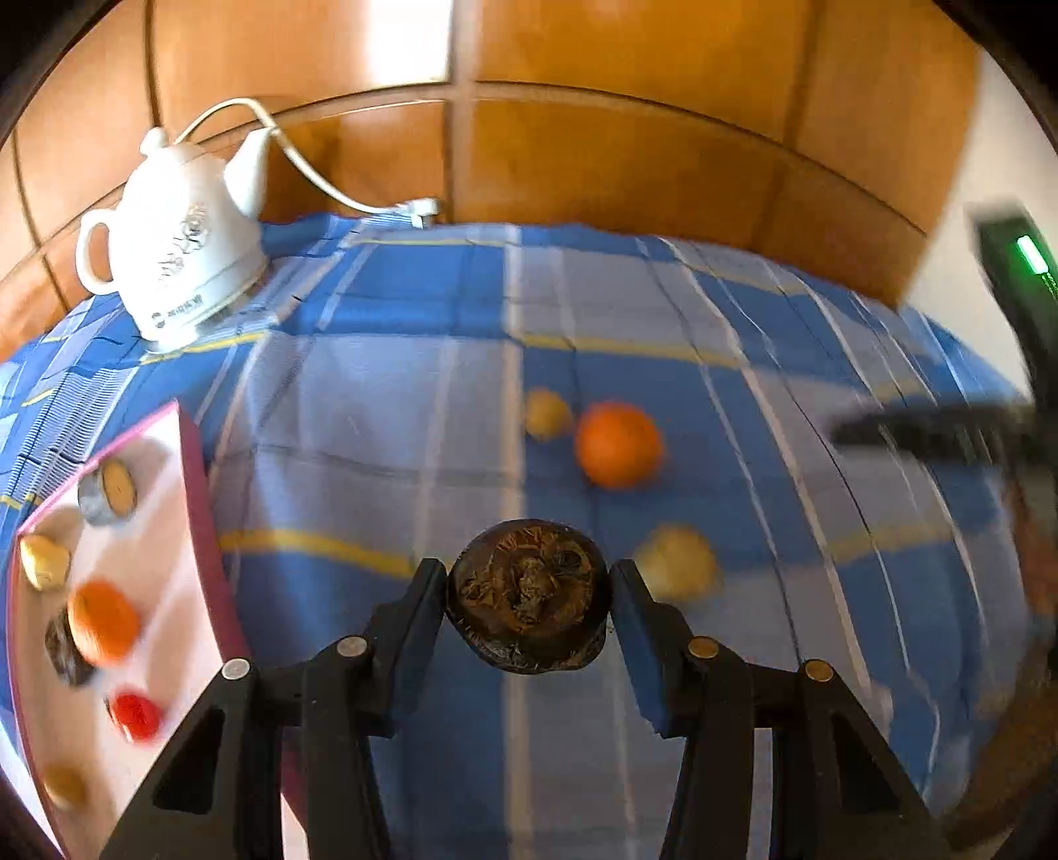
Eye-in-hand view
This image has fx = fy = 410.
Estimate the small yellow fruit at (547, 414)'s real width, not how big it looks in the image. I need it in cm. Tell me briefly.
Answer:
Maybe 2.4 cm.
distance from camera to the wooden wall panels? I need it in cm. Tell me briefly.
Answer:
Depth: 34.1 cm.
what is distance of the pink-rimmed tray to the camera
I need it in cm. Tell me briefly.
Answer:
I'd estimate 13.8 cm.
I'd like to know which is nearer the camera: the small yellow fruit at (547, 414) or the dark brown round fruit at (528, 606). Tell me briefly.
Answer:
The dark brown round fruit, it seems.
